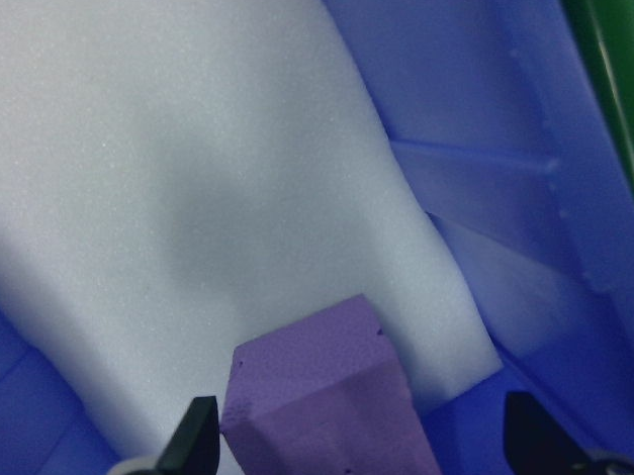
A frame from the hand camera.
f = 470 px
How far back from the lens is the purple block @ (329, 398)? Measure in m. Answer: around 0.146 metres
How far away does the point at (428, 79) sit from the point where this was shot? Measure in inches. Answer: around 4.8 inches
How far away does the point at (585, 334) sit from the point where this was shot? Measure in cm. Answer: around 11.6 centimetres
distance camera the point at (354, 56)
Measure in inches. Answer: around 7.0 inches
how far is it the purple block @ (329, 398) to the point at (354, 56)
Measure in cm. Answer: around 12.4 centimetres
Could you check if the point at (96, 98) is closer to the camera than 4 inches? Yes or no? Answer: no
